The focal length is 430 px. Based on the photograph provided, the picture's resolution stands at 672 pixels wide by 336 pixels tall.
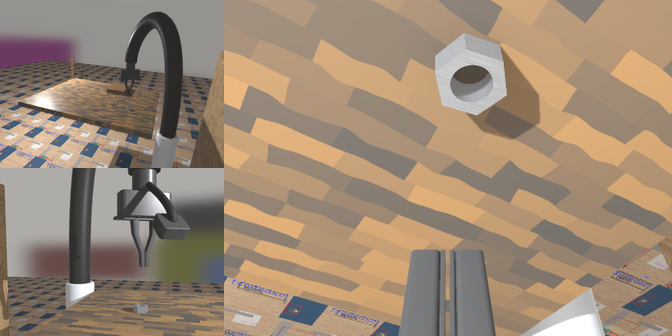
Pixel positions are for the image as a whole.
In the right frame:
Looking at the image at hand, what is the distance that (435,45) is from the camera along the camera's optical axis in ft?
0.552

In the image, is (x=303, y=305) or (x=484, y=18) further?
(x=303, y=305)

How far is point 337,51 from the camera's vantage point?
170 millimetres

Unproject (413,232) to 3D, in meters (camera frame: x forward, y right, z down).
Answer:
(0.245, -0.020, 0.036)

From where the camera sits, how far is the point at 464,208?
23.2 cm

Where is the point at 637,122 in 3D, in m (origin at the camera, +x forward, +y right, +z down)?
(0.195, 0.086, -0.020)

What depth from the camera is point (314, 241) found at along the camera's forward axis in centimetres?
24.9

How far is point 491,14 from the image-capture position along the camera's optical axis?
6.30 inches

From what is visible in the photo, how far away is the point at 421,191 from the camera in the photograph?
22.3cm

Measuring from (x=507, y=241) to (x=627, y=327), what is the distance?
1798 millimetres

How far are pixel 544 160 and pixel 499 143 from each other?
0.97 inches

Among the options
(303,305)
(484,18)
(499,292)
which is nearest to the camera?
(484,18)

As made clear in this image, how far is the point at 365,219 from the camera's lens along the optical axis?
9.33 inches

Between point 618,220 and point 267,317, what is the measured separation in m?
1.734

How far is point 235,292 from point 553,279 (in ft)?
5.176

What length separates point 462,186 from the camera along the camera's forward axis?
0.724ft

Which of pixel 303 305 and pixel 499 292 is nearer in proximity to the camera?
pixel 499 292

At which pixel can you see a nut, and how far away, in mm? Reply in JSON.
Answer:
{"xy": [475, 91], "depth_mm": 175}
